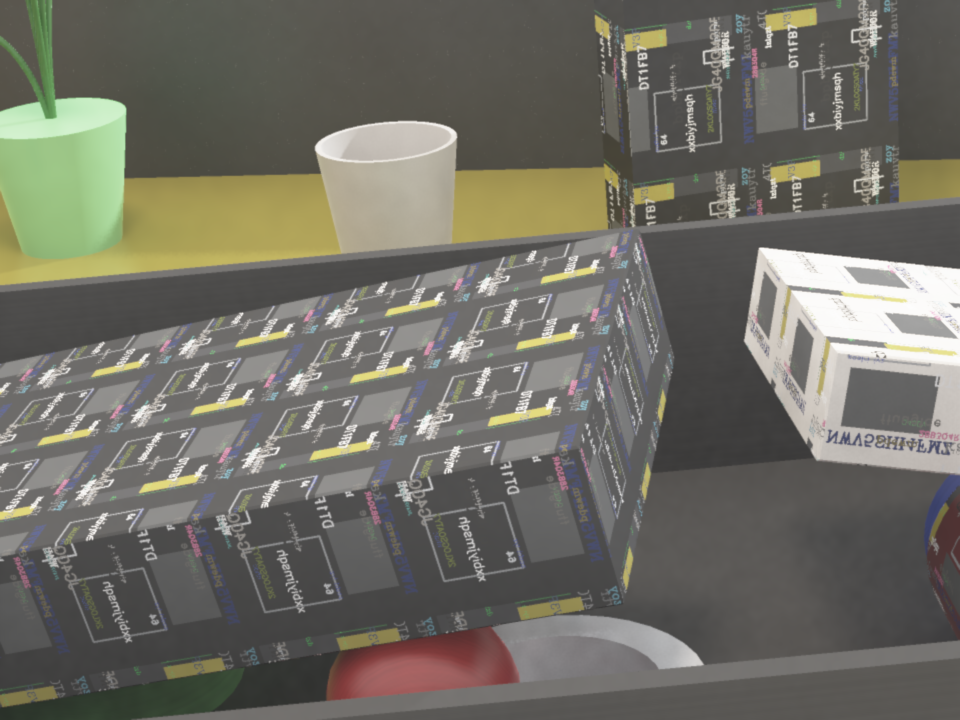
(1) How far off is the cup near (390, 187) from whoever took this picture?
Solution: 1218 mm
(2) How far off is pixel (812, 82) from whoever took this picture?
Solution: 1268 mm
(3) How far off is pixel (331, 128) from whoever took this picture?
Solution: 1506 mm
